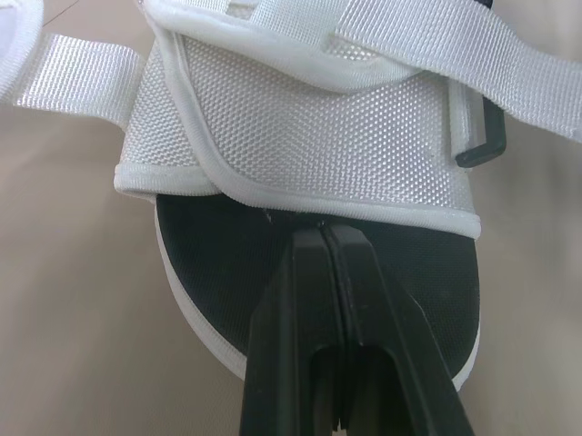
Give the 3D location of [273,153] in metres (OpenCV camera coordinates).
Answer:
(-0.005, -0.018, 0.097)

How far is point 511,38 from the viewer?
0.328 ft

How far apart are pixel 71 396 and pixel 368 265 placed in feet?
0.295

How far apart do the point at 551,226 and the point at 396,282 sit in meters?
0.098

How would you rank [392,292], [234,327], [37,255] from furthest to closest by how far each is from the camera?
[37,255] > [234,327] > [392,292]

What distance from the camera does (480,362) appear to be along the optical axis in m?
0.101

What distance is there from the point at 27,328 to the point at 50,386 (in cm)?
2.1

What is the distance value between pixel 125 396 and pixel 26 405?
27 millimetres

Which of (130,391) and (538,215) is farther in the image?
(538,215)

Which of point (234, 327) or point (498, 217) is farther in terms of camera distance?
point (498, 217)

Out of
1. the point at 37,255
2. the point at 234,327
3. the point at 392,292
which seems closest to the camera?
the point at 392,292

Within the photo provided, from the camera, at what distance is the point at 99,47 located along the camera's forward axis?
0.356 feet

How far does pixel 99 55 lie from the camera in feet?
0.355

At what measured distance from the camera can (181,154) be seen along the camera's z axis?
0.098 m

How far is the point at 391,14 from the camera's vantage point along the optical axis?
95mm

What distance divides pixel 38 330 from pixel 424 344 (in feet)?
0.365

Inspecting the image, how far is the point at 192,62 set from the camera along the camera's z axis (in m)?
0.099

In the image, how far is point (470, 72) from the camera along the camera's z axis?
3.84 inches

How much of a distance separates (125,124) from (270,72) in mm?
48

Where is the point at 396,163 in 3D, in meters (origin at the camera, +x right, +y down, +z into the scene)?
(0.030, -0.015, 0.102)

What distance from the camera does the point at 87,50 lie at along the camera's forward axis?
108mm

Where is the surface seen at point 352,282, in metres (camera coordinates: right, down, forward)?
(0.011, 0.011, 0.063)

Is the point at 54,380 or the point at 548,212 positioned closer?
the point at 54,380
